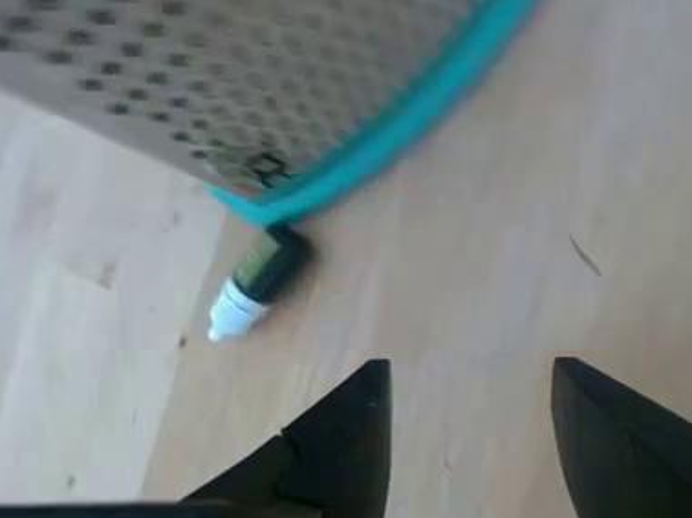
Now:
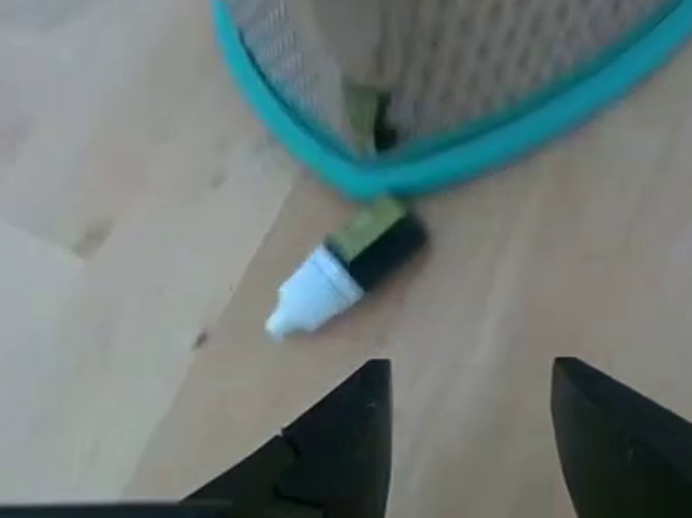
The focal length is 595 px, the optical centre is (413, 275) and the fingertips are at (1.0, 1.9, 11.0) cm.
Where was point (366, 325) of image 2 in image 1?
[281, 325]
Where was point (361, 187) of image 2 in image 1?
[263, 216]
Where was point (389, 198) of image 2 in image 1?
[277, 227]
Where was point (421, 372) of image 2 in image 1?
[320, 361]
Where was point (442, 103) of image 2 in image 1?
[305, 142]
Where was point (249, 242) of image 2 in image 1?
[202, 264]
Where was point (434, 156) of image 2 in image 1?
[312, 182]
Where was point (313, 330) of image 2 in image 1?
[242, 333]
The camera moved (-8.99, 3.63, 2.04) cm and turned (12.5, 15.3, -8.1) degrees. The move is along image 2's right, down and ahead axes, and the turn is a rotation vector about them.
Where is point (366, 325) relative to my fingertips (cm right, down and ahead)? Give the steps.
Same point in image 1: (281, 325)
Lens distortion: small
With the camera's turn undone = (281, 325) rotated by (-12.5, -15.3, 8.1) degrees = (72, 439)
Parallax in x = 72 - 366 = -294 px
Pixels from centre = 72 - 413 = -341 px
Depth = (focal length * move right - pixels from centre * move ahead) / parallax = (595 * (-8.99) - (-341) * 2.04) / (-294) = (-5349.05 - (-695.64)) / (-294) = -4653.41 / (-294) = 15.8 cm
Right of the camera = (x - centre x) * depth / focal length = (366 - 413) * 15.8 / 595 = -1.2 cm
Down from the camera = (y - centre y) * depth / focal length = (325 - 275) * 15.8 / 595 = 1.3 cm
Offset = (right, down, depth) - fingertips = (-1.2, 1.3, 15.8) - (1.0, 1.9, 11.0) = (-2.2, -0.6, 4.8) cm
Between the fingers? no
